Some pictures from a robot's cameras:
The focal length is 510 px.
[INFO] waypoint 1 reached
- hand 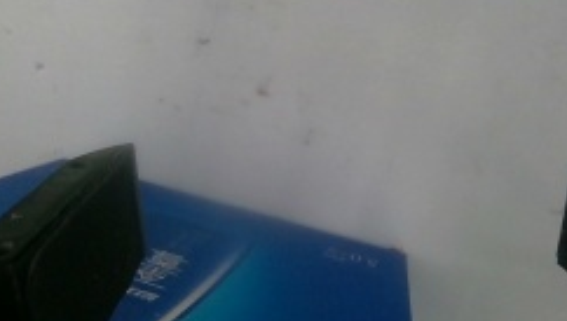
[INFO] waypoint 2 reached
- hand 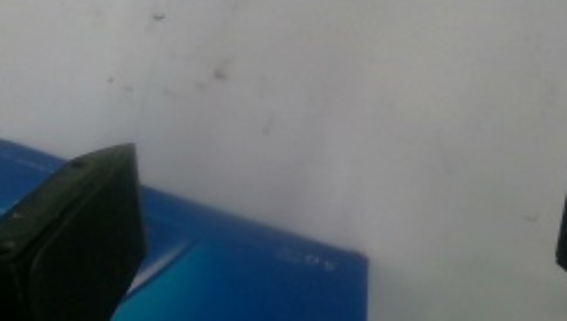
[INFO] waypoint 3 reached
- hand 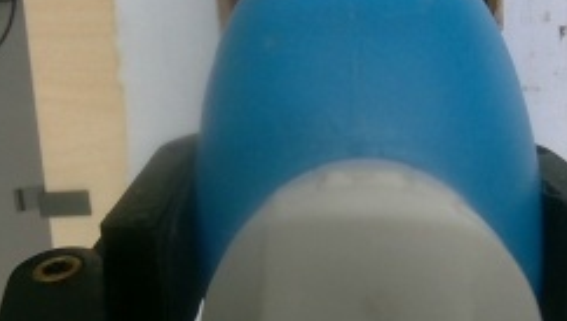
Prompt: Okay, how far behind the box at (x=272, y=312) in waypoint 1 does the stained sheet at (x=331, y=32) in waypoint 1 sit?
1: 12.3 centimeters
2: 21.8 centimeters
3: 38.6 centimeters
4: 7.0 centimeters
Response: 4: 7.0 centimeters

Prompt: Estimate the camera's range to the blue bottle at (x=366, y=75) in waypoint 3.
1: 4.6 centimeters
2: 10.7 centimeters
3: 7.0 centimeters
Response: 3: 7.0 centimeters

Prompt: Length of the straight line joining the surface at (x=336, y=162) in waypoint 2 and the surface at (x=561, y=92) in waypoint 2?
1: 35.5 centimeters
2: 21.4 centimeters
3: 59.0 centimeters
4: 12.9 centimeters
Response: 4: 12.9 centimeters

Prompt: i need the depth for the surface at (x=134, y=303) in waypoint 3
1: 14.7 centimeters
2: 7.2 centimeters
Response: 2: 7.2 centimeters

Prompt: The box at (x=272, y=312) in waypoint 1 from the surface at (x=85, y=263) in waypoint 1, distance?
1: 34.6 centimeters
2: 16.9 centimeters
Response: 2: 16.9 centimeters

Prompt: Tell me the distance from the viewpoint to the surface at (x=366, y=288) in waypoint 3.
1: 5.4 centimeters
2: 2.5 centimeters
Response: 1: 5.4 centimeters

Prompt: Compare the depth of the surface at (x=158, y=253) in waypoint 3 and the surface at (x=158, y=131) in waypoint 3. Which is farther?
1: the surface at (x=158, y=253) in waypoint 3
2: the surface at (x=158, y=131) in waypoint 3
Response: 2: the surface at (x=158, y=131) in waypoint 3

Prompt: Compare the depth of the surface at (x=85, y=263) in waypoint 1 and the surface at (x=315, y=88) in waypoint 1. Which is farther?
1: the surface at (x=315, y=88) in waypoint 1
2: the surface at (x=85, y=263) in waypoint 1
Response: 1: the surface at (x=315, y=88) in waypoint 1

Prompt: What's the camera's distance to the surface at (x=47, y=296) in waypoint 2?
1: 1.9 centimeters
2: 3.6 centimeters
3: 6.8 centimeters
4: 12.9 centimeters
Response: 3: 6.8 centimeters

